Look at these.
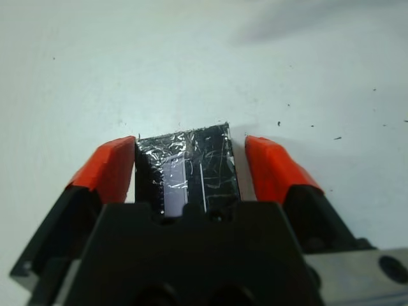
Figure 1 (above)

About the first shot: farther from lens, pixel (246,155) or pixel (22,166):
pixel (22,166)
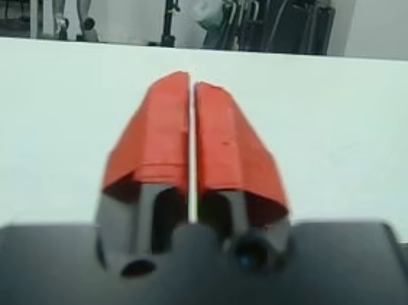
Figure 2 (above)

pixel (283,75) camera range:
594mm
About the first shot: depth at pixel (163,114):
127mm
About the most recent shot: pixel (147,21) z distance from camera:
2657mm
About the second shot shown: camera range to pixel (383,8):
2649mm
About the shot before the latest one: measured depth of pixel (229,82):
120mm
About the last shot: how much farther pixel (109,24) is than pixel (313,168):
2327mm
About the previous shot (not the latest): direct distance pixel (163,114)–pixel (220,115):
38mm
